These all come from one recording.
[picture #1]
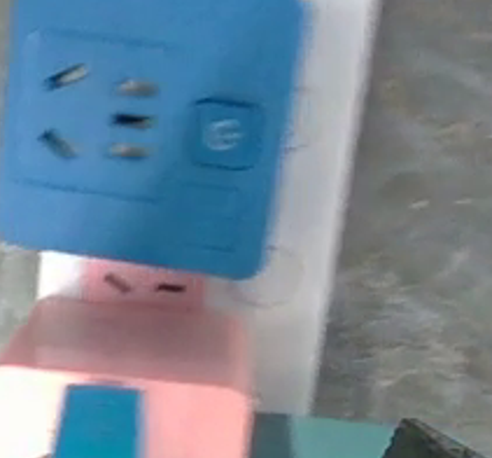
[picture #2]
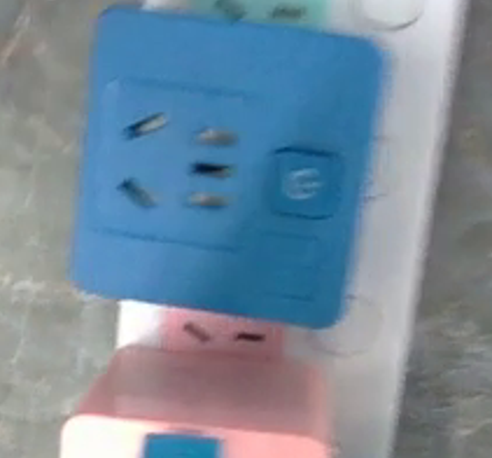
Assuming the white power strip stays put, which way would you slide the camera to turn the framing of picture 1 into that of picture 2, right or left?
Left
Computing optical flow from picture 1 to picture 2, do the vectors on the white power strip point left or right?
Right
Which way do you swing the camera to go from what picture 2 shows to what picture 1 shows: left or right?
Right
